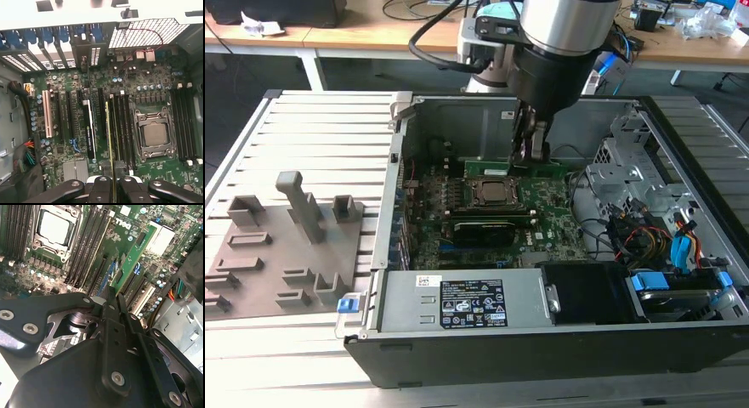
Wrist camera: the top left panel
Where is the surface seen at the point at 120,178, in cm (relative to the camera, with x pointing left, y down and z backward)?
(-1.3, 5.3, -11.5)

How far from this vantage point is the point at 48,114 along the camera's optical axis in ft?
0.987

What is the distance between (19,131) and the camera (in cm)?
27.6

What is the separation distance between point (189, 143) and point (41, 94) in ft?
0.994

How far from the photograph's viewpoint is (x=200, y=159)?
0.312 metres

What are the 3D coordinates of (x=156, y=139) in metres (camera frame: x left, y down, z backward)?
(-0.105, 0.072, -0.320)

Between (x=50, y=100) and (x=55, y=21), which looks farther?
(x=50, y=100)

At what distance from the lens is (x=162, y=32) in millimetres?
253

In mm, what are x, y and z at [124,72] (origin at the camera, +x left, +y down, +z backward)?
(-46, -57, -331)

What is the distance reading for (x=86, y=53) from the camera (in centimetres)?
24.7

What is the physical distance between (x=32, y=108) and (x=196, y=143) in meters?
0.328

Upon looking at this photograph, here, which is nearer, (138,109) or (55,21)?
(55,21)

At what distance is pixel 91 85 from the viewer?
327 mm

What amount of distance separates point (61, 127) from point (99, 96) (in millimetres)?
91

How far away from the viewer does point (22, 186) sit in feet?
0.689

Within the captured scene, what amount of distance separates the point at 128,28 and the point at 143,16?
0.040m

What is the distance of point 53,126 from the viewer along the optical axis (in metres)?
0.313

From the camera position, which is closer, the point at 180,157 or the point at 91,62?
the point at 91,62

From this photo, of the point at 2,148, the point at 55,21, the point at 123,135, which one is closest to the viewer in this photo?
the point at 55,21

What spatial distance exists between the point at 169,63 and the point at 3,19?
0.294 metres

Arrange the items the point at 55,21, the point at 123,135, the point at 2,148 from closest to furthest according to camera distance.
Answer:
the point at 55,21, the point at 2,148, the point at 123,135

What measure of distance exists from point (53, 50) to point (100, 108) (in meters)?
0.138

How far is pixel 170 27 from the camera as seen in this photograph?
0.238 meters
